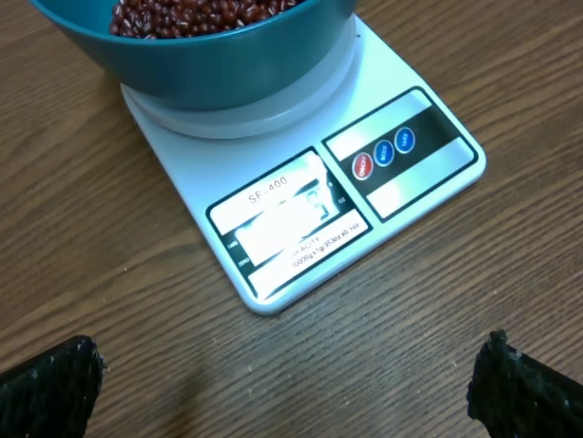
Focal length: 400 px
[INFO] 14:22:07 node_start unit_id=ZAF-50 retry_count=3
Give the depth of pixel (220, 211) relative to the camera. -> 8.1 in.
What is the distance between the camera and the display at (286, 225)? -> 7.9 in.
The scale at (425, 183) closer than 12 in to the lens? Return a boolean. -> True
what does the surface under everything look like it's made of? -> It looks like wood, or a wood-grain laminate.
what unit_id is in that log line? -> The unit_id is ZAF-50.
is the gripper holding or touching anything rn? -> Nothing, it looks empty.
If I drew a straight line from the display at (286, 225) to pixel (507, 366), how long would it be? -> 5.2 in.
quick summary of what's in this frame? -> A teal bowl of small reddish-brown beans sits on a white SF-400 digital scale on a wood-grain surface, with dark gripper tips at the lower corners.
